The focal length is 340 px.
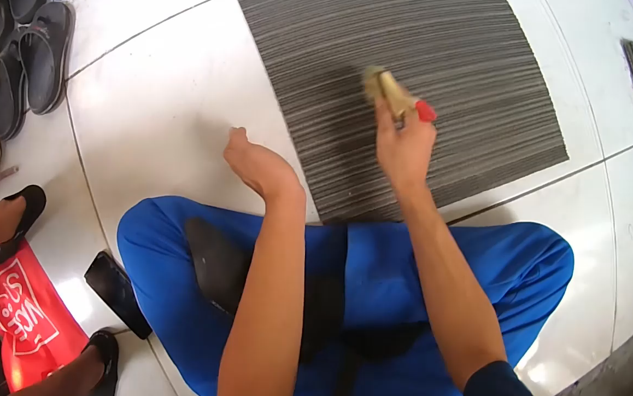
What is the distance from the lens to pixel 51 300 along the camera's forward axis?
49.1 cm

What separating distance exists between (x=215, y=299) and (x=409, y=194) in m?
0.26

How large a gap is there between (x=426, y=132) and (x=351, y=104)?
142 millimetres

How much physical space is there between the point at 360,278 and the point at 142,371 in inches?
18.18

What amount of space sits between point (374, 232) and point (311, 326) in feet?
0.52

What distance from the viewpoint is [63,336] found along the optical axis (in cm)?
49.1

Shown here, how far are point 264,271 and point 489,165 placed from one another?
1.367ft

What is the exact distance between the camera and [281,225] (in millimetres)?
350

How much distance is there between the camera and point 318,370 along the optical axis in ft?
1.31

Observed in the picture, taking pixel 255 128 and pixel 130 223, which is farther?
pixel 255 128

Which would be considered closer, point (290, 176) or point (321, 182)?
point (290, 176)

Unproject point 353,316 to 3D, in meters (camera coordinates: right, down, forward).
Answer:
(0.049, 0.150, 0.409)

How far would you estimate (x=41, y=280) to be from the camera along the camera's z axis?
49.1 centimetres

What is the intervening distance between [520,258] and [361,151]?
282 mm

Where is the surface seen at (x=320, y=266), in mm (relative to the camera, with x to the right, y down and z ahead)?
(6, 94, 457)

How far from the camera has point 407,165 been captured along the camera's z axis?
1.307 ft

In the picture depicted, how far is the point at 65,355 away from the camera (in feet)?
1.62

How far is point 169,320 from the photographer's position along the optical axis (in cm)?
38.3

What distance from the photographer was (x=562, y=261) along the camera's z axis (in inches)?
15.43

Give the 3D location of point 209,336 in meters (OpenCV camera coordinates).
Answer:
(-0.134, 0.174, 0.381)

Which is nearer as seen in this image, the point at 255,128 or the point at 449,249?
the point at 449,249
